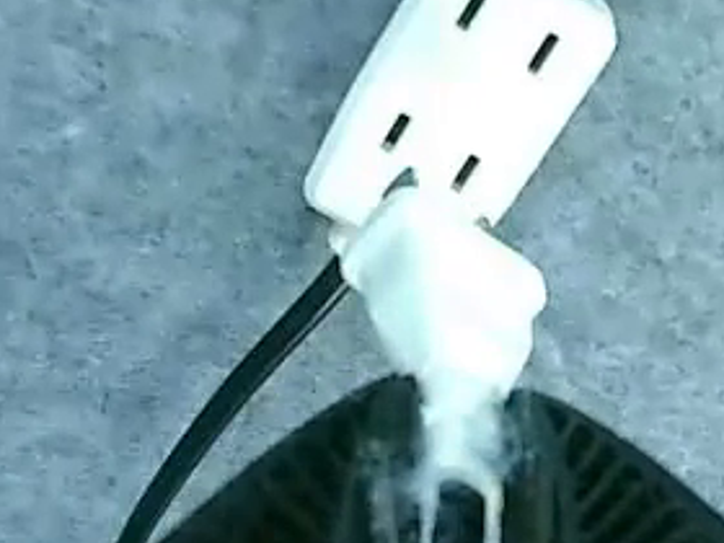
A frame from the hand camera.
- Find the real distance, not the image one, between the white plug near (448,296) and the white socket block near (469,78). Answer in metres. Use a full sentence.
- Between the white plug near (448,296) and the white socket block near (469,78), the distance is 0.048 meters.
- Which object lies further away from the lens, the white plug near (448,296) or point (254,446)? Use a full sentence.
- Of the pair the white plug near (448,296) and point (254,446), the one farther out is point (254,446).
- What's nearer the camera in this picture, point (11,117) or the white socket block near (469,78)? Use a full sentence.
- The nearer to the camera, of point (11,117) and the white socket block near (469,78), is the white socket block near (469,78).
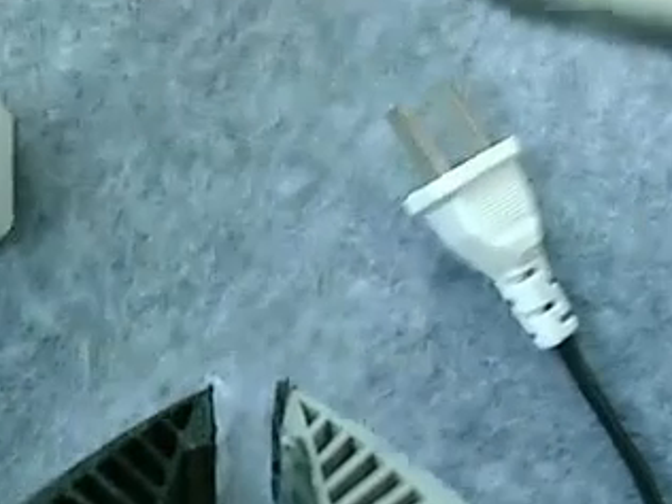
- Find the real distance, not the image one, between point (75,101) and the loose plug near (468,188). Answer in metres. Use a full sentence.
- Between point (75,101) and the loose plug near (468,188), the distance is 0.082 meters.
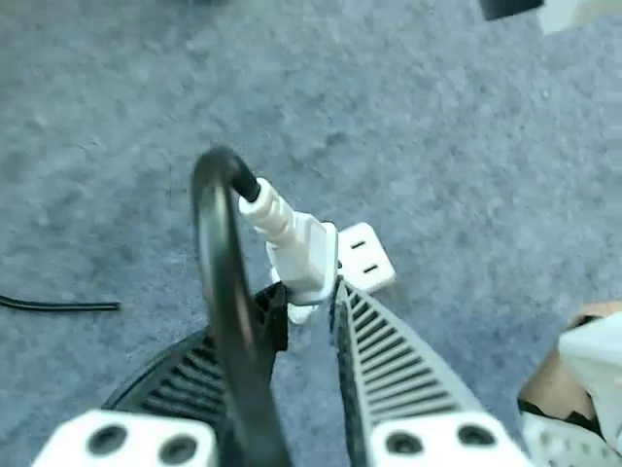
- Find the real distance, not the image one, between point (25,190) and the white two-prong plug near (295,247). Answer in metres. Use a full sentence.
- Between point (25,190) and the white two-prong plug near (295,247), the distance is 0.155 meters.
